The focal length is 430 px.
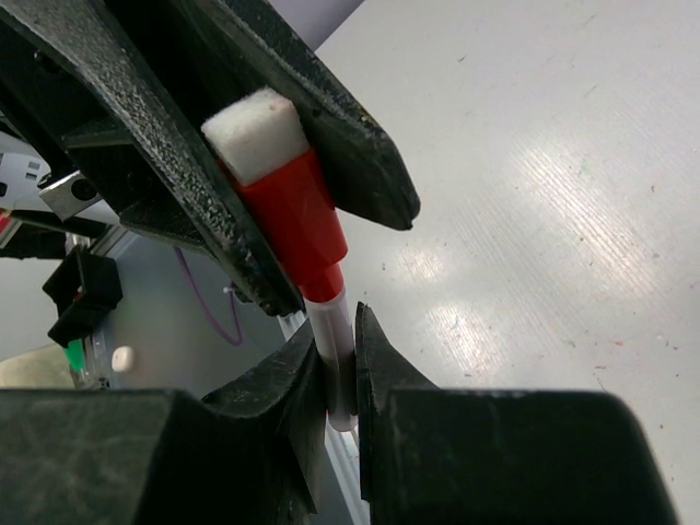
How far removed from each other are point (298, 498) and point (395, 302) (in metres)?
0.452

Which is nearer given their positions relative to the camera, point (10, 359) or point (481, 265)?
point (481, 265)

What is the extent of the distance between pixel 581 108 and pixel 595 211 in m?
0.116

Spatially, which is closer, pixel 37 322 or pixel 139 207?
pixel 139 207

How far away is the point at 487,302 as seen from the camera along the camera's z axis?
0.462 metres

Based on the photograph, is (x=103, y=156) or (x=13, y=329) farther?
(x=13, y=329)

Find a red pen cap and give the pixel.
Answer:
(287, 219)

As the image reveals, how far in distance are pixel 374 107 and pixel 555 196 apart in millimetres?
283

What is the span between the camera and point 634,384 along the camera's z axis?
0.376 m

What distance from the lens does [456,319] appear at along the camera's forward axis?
0.476m

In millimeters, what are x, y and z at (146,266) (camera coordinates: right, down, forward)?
(-408, 12, 821)

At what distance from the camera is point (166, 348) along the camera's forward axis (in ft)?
2.401

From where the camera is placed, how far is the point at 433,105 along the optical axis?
0.553m

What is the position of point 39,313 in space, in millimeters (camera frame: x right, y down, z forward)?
(-1098, 184, 1464)

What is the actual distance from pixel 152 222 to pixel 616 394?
41.6 centimetres

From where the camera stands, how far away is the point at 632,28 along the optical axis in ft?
1.445

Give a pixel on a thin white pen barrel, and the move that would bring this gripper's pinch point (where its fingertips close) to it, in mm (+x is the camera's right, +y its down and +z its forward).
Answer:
(331, 328), offset (-1, -3, -51)

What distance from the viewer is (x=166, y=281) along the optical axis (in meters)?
0.773

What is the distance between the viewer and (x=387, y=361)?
9.1 centimetres
